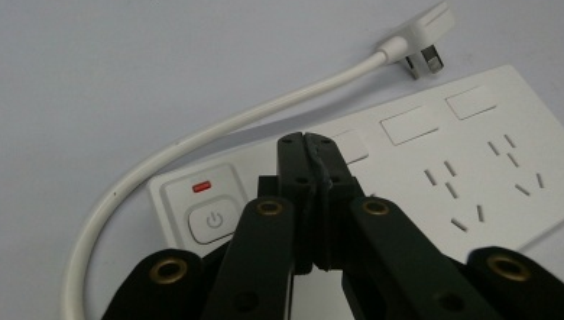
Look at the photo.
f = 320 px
- Estimate how far from the lens the round power button at (x=213, y=220) is. (Unit: centimeters) Number only.
= 11.4
- Estimate the distance between the camera and the small red light at (x=201, y=186). (Unit: centimeters) Number only.
= 11.9
- What is the distance between the small red light at (x=201, y=186) and the round power button at (x=213, y=220), measured point to point in centimeters? Number only.
= 1.4
